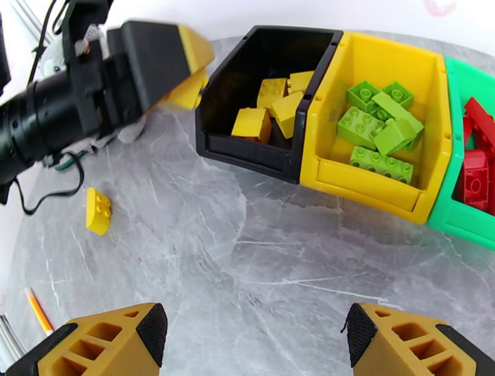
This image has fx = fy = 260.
How far is the black container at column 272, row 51 in front of your fingers, counting only the gripper's forward direction (inches)? 12.0 inches.
How far apart are the fingertips and the yellow bin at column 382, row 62 (inches)? 11.2 inches.
What's the left-right separation from the fingertips to the yellow lego at column 98, row 205 (inches)? Left by 8.2 inches.
How far should you strafe to line up with the black container (inches)? Right by 0.9 inches.
Measured only along the gripper's pointing direction, how far away from the fingertips is the yellow lego at column 98, row 205 (inches)? 7.9 inches.
Measure how far the yellow brick at column 253, row 123 is from the gripper's fingertips. I need it in inches. 8.5 inches.
Based on the wrist camera, what up or down move of the end effector aligns it with the black container (inches)? Up by 4.1 inches.
